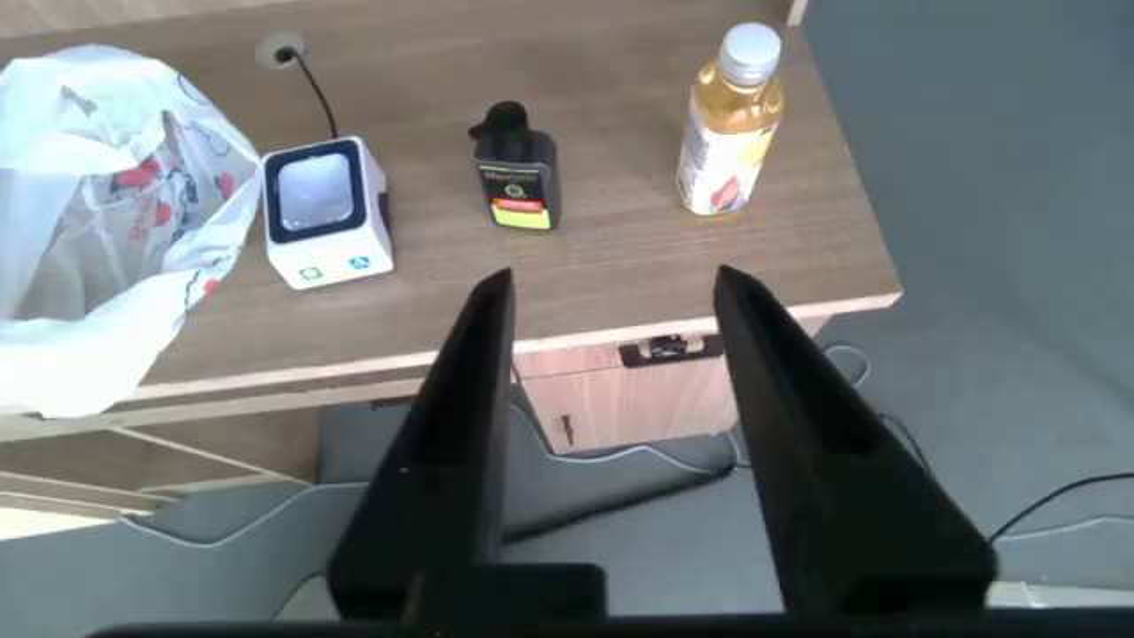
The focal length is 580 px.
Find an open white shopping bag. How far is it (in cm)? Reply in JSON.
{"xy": [98, 195], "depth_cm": 59.3}
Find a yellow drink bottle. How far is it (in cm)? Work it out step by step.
Pixel: (729, 121)
Edges: (688, 112), (777, 128)
Apparent size = √((777 − 688)² + (128 − 112)²) = 90 px
Real size ≈ 6.9 cm
Distance from the camera = focal length × real size / apparent size = 580 × 6.9 / 90 = 44.5 cm
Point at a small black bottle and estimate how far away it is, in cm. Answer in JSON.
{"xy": [512, 171], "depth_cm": 46.1}
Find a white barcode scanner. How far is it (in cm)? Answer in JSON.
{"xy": [325, 211], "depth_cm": 50.5}
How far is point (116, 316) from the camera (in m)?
0.469
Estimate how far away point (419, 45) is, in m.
0.673
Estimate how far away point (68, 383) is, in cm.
47.3
